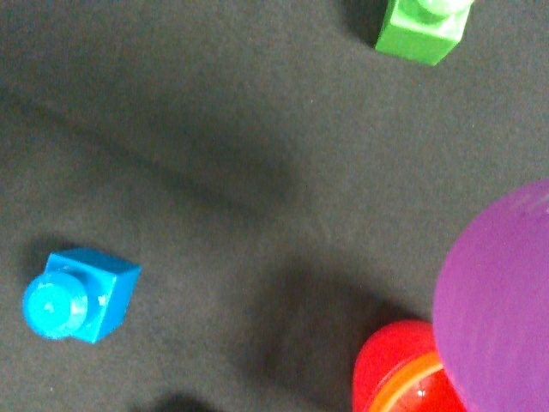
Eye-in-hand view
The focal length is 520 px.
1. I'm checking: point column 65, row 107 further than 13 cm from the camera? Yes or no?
yes
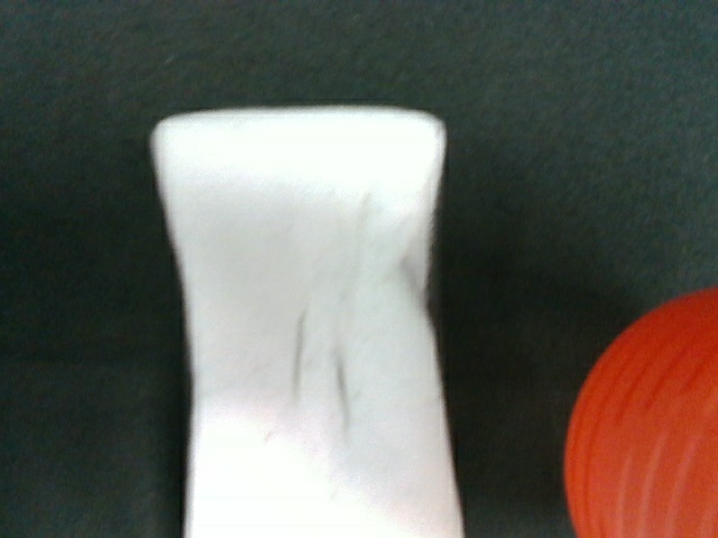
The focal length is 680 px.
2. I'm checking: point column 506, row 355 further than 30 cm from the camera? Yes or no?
no
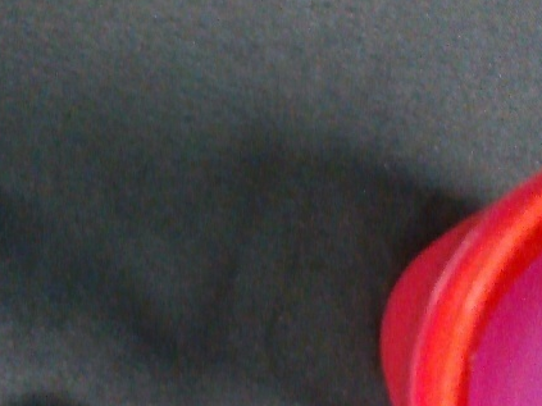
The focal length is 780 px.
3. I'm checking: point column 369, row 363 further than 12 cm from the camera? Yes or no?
yes
